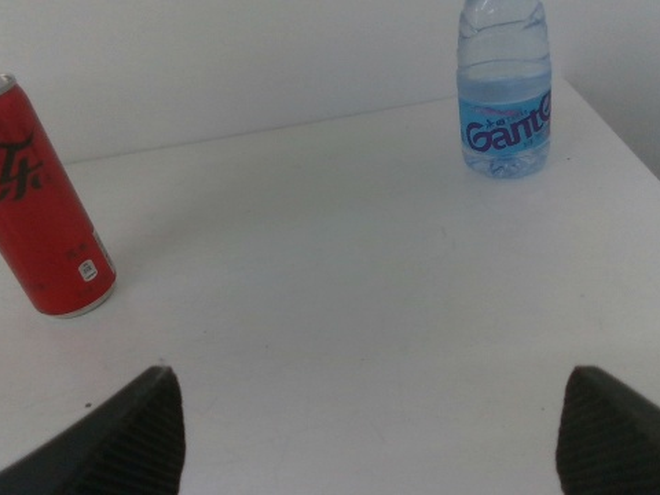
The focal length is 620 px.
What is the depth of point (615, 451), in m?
0.10
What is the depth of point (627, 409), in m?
0.10
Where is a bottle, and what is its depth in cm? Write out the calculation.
Pixel: (505, 63)
Edge pixels: (458, 89), (550, 89)
Size in the image = 550 - 458 = 92 px
Actual size ≈ 6.3 cm
Distance = focal length × actual size / size in the image = 620 × 6.3 / 92 = 42.5 cm
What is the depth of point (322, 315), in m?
0.37
